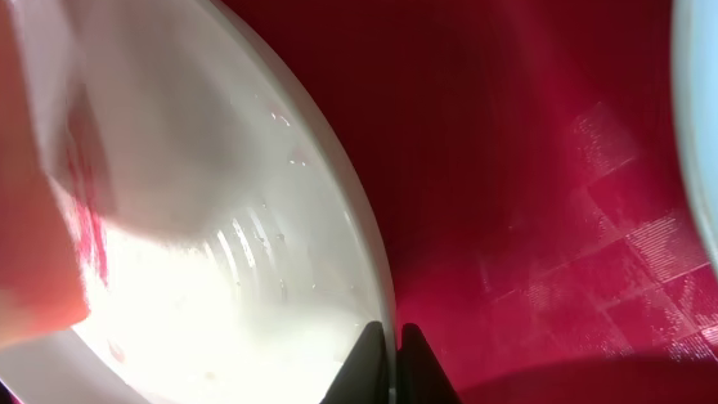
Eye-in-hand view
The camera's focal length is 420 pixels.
Which way, up or down in the wrist camera picture, should the jaws move so they point straight at the tray seen at x=524, y=153?
A. up
B. down
A
From the wrist camera view, is the tray seen at x=524, y=153 on the gripper's left side?
A. Yes
B. No
B
how far do the fingers have to go forward to get to the tray seen at x=524, y=153
I need it in centimetres. A rough figure will do.
1 cm
